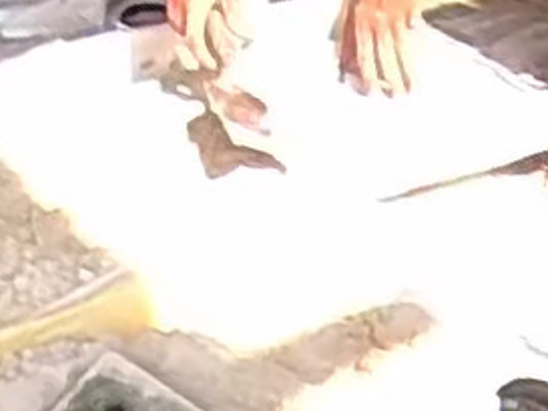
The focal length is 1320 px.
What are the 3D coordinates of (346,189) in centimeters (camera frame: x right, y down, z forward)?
(6.8, -1.5, 124.6)

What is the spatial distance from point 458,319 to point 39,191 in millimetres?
433

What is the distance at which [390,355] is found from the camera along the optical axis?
3.258 ft

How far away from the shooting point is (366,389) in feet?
3.149

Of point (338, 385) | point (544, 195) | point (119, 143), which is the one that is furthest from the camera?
point (119, 143)

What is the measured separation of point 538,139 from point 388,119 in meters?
0.162

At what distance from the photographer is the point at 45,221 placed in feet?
3.886

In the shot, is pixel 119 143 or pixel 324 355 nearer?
pixel 324 355

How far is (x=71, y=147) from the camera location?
1.319 m

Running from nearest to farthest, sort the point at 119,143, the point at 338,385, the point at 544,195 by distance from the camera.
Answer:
the point at 338,385
the point at 544,195
the point at 119,143

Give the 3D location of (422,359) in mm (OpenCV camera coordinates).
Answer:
(113, 118, 995)

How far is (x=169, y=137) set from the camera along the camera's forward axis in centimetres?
133.8

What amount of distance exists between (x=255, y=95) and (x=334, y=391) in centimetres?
42.5

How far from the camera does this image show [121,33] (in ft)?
5.042

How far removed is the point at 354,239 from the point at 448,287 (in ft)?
0.471

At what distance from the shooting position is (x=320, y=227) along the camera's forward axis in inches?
47.58

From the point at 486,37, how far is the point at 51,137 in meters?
0.524

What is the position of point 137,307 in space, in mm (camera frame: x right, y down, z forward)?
(-108, 82, 1059)

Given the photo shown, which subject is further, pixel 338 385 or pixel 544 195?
pixel 544 195

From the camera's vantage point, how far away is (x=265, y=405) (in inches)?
38.00

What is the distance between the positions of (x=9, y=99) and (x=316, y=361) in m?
0.579

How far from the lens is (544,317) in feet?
3.309
